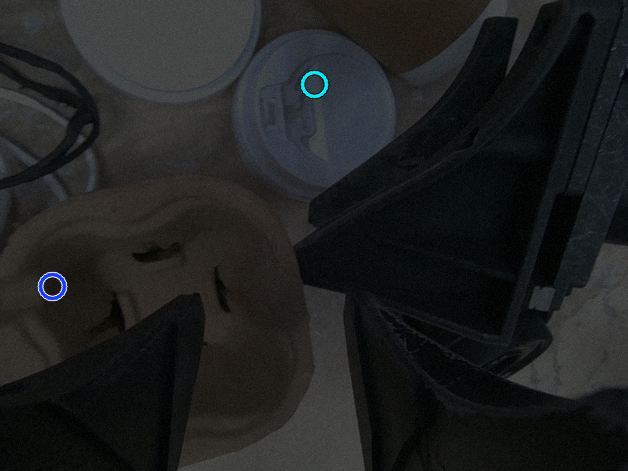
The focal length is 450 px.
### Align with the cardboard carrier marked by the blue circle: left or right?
left

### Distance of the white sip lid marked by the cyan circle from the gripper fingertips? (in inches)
about 4.9 in

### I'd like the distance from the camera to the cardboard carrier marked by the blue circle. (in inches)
about 6.3 in

